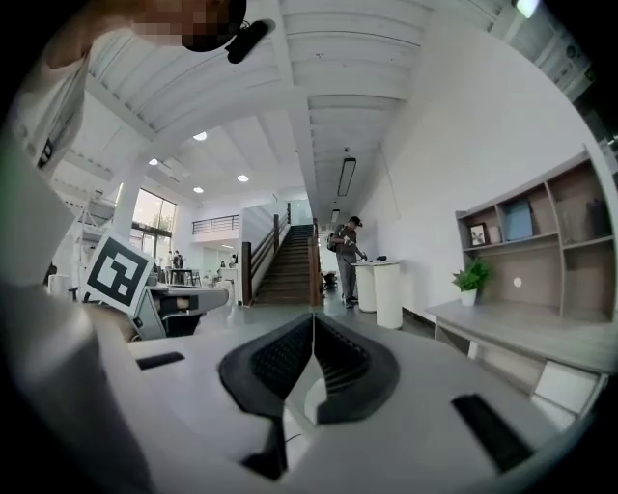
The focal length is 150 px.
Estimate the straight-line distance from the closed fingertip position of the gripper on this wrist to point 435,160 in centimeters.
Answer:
157.1

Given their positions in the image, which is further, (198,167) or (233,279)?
(198,167)

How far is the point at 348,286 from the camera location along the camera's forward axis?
2.581 metres

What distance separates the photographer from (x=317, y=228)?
4.767 metres

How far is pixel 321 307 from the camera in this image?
8.289ft

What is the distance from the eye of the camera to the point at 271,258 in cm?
427.0

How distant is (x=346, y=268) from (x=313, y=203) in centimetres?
202.7

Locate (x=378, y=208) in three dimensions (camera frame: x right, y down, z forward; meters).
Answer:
(1.163, -0.638, 2.515)

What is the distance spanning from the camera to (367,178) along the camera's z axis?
111.55 inches

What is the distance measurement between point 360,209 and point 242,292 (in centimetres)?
335.9

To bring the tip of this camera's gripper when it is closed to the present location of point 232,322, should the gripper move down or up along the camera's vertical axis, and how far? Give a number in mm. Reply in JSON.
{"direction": "down", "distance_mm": 1101}

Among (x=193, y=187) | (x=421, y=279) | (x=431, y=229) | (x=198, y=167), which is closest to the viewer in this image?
(x=431, y=229)

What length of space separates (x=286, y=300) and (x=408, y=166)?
2.998 m

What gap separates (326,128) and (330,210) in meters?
3.071

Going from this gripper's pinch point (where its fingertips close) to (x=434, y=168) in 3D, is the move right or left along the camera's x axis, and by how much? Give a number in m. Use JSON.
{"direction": "right", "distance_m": 1.079}

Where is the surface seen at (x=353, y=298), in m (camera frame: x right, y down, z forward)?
(0.741, 1.049, 2.609)

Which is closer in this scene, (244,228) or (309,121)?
(309,121)

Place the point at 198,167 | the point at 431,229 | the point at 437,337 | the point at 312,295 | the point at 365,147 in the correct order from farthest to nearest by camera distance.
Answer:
the point at 198,167 → the point at 312,295 → the point at 365,147 → the point at 431,229 → the point at 437,337

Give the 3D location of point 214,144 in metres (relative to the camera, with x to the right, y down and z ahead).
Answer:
(-3.184, -3.167, 3.551)

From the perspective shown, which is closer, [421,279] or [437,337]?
[437,337]

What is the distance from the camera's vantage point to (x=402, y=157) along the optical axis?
147.9cm

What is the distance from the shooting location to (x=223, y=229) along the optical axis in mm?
6483

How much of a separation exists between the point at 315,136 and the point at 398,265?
2.057 metres

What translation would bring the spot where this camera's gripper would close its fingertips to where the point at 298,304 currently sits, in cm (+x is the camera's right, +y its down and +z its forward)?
(-30.4, 113.9, 259.2)

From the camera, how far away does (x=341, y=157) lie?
2.333m

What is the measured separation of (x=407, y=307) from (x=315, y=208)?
3.349 metres

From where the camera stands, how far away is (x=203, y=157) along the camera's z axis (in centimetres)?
399.1
